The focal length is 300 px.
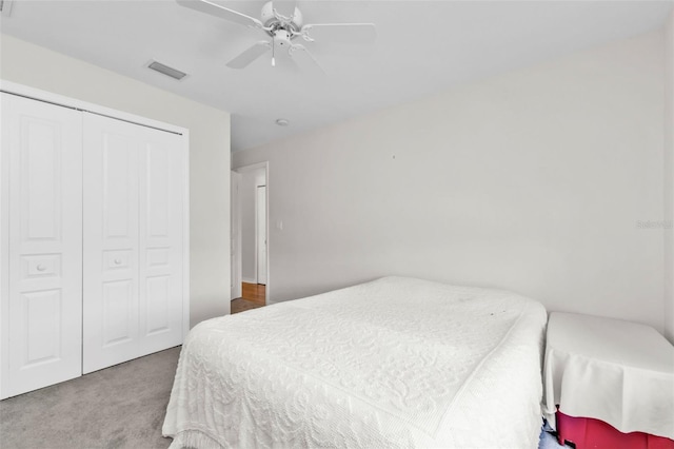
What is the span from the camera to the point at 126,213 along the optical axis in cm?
242

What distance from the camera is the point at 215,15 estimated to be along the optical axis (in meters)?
1.40

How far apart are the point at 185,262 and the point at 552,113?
3256mm

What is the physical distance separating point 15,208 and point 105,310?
919 millimetres

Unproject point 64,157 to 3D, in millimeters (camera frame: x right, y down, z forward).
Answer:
(-1967, -483, 2135)

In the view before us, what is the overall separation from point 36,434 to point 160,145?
210 cm

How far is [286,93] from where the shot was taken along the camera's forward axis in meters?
2.70

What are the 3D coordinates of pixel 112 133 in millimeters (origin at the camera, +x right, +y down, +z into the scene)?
(-1794, -727, 2357)

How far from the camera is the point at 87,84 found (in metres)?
2.25

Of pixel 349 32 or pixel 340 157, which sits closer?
pixel 349 32

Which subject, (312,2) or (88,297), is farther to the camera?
(88,297)

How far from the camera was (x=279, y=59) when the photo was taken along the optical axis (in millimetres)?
2154

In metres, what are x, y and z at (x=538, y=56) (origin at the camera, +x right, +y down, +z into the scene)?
(1.43, -1.19, 2.10)

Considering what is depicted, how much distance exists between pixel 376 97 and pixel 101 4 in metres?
2.02

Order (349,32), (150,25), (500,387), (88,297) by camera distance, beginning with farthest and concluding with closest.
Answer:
(88,297) → (150,25) → (349,32) → (500,387)

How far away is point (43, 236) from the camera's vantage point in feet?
6.70

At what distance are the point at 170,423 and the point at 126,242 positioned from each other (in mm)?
1540

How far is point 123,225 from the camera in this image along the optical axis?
7.89ft

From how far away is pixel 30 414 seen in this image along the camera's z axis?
1742 mm

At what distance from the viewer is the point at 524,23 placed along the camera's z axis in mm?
1763

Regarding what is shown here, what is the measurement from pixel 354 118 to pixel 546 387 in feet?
9.25

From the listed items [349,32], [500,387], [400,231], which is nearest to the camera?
[500,387]

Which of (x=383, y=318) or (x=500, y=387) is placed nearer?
(x=500, y=387)
